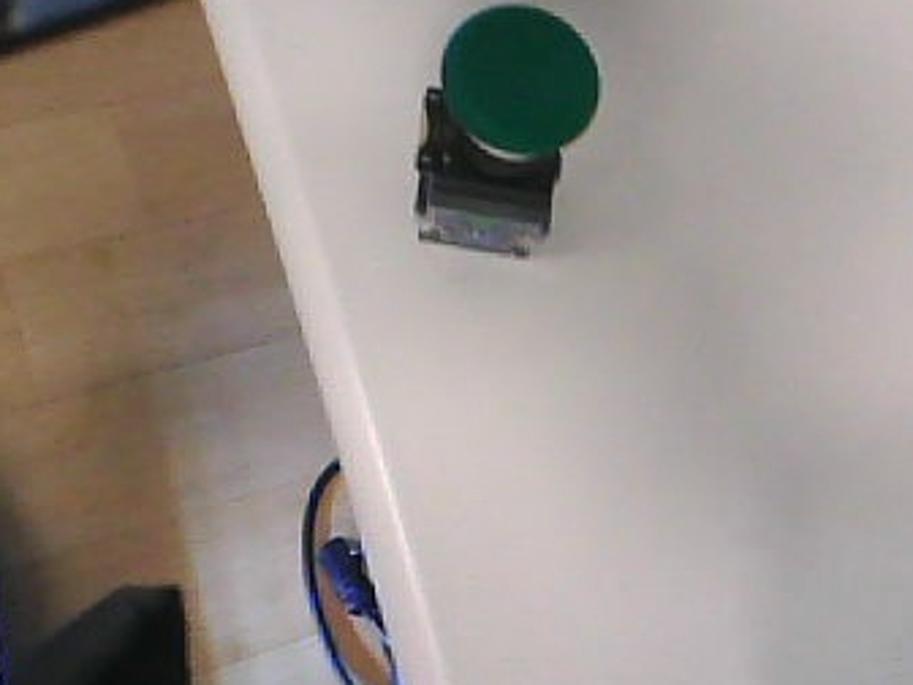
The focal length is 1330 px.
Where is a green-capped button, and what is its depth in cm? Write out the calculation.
Location: (517, 69)
Edges: (444, 80), (599, 80)
Apparent span = 599 - 444 = 155 px
Physical span ≈ 3.6 cm
Distance from the camera = focal length * physical span / apparent span = 1330 * 3.6 / 155 = 30.9 cm
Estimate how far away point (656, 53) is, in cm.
41.1
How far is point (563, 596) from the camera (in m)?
0.355
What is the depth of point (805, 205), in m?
0.408
